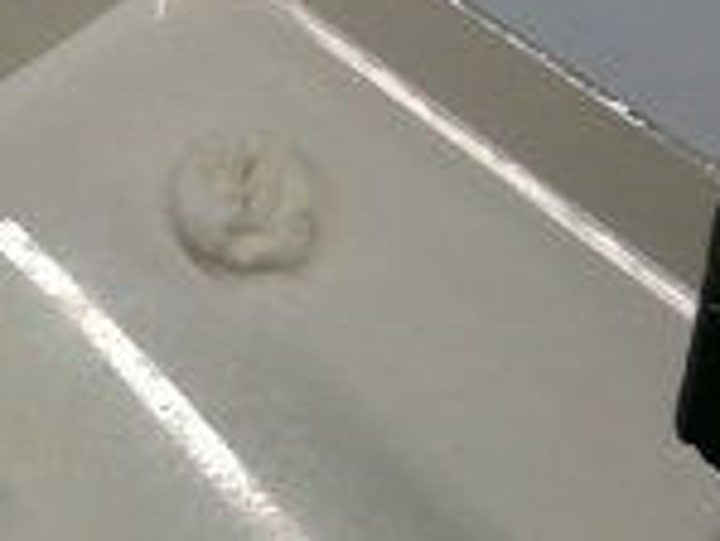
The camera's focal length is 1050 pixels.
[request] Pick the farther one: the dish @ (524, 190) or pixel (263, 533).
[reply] My answer is the dish @ (524, 190).
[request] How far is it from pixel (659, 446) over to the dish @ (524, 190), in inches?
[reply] Best guess: 1.8 inches.
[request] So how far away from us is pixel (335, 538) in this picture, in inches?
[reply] It's 6.0 inches away.
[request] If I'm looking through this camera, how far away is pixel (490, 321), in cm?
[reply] Approximately 17.0 centimeters.
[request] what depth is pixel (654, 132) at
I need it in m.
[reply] I'd say 0.169 meters.
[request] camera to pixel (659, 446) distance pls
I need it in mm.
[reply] 162 millimeters or so.
